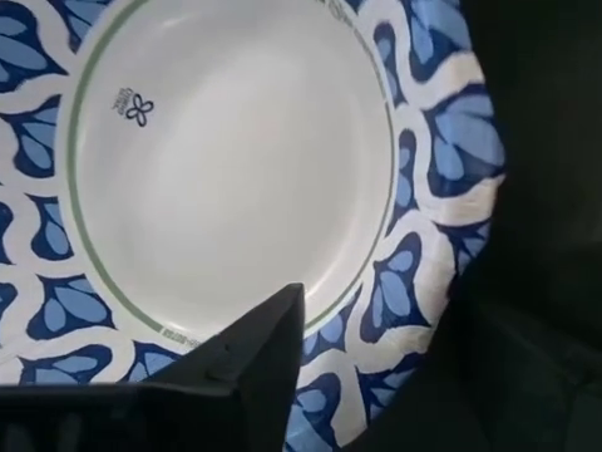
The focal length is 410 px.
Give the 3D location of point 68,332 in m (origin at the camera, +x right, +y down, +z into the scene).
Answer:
(-0.080, 0.037, 0.148)

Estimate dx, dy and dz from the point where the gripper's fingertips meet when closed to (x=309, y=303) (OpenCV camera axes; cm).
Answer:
(-1.8, 0.5, 2.3)

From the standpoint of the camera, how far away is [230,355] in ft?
0.222

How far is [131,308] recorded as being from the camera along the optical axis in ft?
0.511

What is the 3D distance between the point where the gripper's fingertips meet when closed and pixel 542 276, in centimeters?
5.2

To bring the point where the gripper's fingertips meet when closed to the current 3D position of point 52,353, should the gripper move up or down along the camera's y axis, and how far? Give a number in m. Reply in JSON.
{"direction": "down", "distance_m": 0.023}

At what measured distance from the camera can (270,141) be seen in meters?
0.136

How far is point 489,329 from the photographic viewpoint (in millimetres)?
78

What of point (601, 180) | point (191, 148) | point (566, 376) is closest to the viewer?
point (566, 376)

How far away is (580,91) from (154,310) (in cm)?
15.8

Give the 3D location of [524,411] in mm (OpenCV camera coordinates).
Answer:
(39, 32, 66)

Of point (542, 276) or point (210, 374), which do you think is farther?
point (542, 276)

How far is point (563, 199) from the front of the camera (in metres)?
0.113

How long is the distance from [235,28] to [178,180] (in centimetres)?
5.5

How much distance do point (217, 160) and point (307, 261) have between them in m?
0.047

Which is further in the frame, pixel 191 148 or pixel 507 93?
pixel 191 148

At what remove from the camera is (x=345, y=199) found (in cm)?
12.7

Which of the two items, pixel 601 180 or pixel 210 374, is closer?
pixel 210 374

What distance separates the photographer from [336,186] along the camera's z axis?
0.128m

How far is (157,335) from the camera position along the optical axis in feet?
0.498

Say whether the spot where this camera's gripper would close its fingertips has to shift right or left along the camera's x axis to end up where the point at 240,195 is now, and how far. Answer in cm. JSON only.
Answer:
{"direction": "left", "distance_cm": 4.1}

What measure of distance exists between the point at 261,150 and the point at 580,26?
0.338 ft

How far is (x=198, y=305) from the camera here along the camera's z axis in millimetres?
149

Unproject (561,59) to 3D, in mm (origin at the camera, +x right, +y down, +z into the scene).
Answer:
(77, -49, 112)

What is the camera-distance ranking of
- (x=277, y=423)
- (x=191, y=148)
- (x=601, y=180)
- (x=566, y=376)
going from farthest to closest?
(x=191, y=148) > (x=601, y=180) > (x=277, y=423) > (x=566, y=376)

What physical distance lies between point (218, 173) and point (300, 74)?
4.3 cm

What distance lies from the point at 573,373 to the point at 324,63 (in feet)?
0.349
